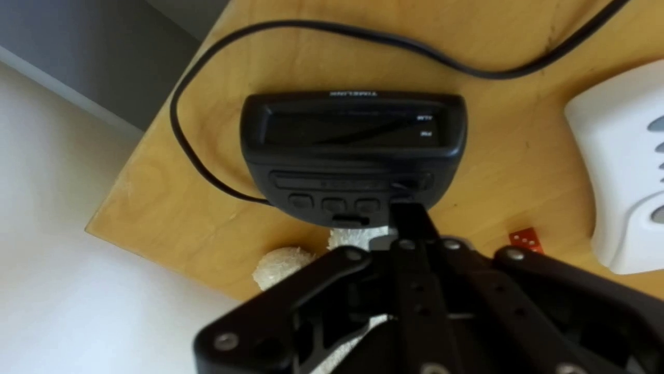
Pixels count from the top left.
In reality, the black alarm clock radio seen at (336, 161) is 0.065 m wide.
The real-world length of the black alarm clock radio seen at (336, 161) comes to approximately 0.092 m.
The picture puts the white gadget seen at (623, 156) at a depth of 0.159 m.
